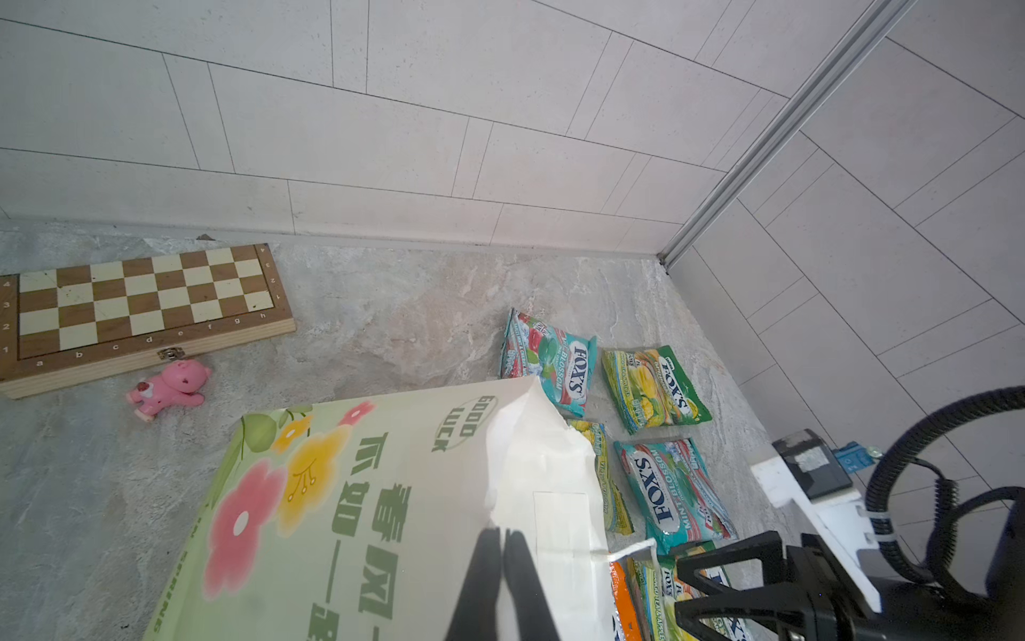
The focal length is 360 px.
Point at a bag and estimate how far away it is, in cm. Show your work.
Pixel: (546, 352)
Endpoints: (503, 347), (591, 378)
Size in the image = sqrt((591 - 503)^2 + (378 - 347)^2) = 93 px
Actual size ≈ 14.9 cm
Distance = focal length * actual size / size in the image = 360 * 14.9 / 93 = 57.7 cm
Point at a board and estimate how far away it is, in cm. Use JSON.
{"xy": [91, 321], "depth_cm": 35.6}
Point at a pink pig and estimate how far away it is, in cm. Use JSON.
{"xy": [165, 390], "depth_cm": 35.0}
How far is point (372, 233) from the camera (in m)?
0.604
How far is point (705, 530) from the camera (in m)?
0.479
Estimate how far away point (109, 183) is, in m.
0.444
